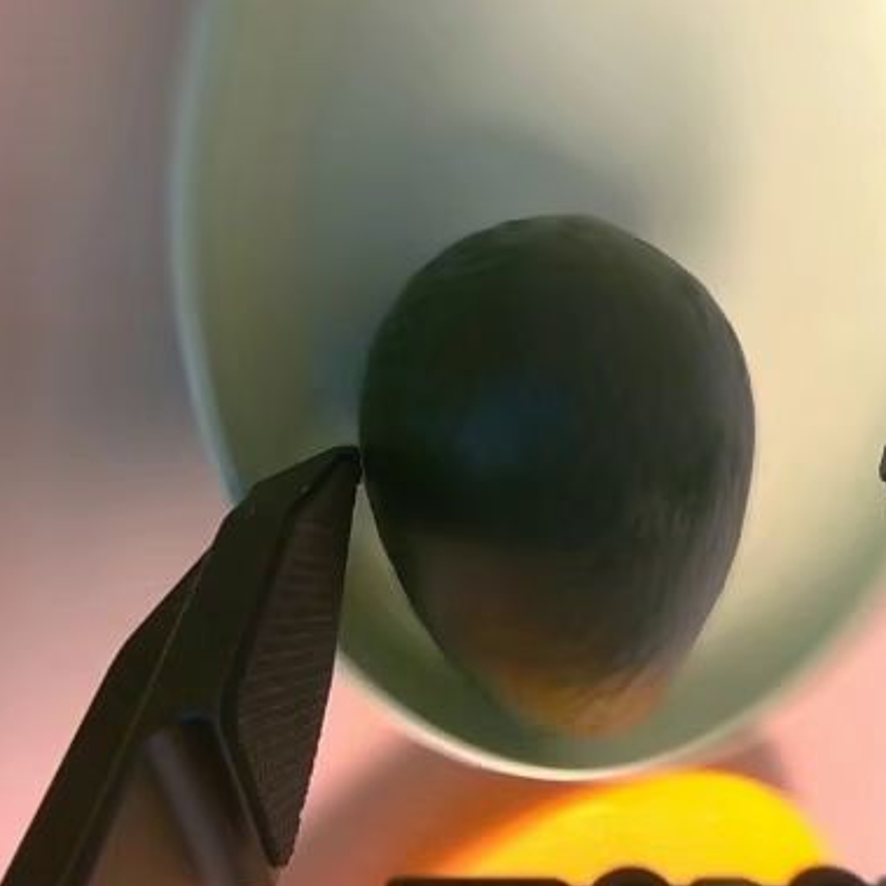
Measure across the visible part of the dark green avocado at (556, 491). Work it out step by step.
Physical size: about 7.0 cm
Edges: (556, 216), (556, 728)
Size in pixels = 728 - 216 = 512 px
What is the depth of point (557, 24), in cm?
14.7
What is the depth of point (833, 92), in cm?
18.5
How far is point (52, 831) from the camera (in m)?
0.07
